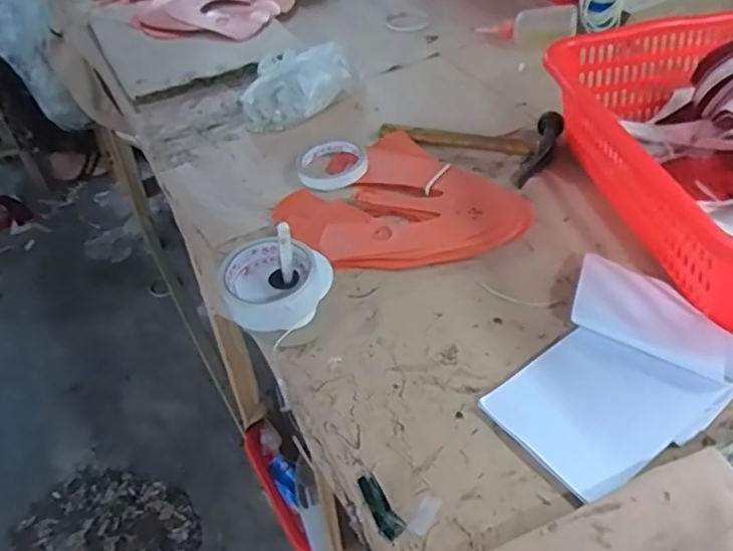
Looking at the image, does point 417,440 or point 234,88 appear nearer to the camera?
point 417,440

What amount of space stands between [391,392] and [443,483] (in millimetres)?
98

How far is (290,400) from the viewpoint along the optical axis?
0.626 m

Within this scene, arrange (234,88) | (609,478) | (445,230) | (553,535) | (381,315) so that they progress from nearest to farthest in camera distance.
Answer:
(553,535) < (609,478) < (381,315) < (445,230) < (234,88)

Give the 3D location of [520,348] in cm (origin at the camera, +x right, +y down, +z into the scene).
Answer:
(14.4, 6.8, 60.0)

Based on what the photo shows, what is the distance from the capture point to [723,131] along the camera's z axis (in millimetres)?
679

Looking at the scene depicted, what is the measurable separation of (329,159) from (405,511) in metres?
0.486

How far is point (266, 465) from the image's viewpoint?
3.542 ft

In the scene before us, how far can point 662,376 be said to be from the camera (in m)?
0.546

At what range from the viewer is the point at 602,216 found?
731mm

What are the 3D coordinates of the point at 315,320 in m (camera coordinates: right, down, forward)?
(-0.050, 0.044, 0.635)

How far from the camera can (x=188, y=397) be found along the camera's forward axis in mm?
1465

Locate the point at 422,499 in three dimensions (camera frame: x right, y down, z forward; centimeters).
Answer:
(4.3, 17.4, 50.1)

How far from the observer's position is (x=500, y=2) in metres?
1.149

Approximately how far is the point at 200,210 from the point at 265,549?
740mm

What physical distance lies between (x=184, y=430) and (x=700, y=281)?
111.9 centimetres

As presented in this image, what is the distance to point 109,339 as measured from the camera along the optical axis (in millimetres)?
1560

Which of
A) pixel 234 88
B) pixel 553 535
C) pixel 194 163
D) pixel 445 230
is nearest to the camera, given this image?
pixel 553 535

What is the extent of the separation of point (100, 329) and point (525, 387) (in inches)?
50.52

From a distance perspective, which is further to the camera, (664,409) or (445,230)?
(445,230)

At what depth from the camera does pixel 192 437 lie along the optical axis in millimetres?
1376

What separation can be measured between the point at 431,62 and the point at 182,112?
1.284 ft
